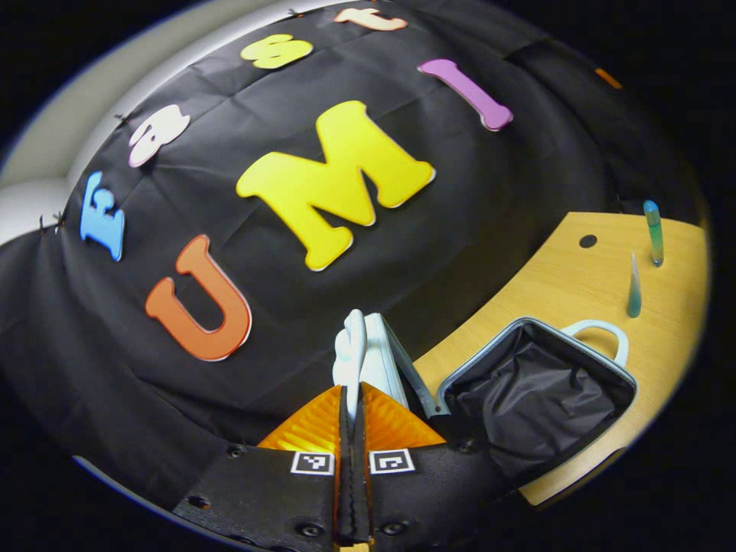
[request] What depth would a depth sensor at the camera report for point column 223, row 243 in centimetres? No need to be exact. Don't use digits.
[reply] Forty-five centimetres
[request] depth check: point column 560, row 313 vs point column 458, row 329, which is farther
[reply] Point column 458, row 329
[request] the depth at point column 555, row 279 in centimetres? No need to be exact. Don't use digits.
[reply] Forty-three centimetres
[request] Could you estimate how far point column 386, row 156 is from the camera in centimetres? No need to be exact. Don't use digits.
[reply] Forty-four centimetres
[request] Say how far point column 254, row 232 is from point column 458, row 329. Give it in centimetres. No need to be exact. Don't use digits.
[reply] Fifty-two centimetres
